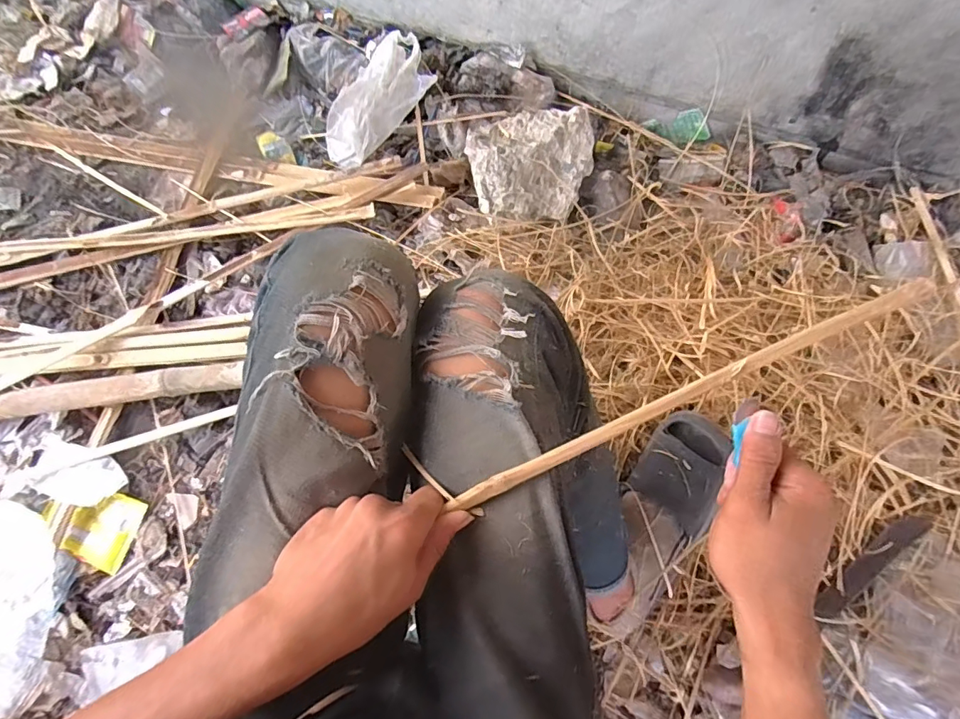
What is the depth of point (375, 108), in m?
0.890
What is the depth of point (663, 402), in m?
0.352
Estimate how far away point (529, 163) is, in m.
0.843
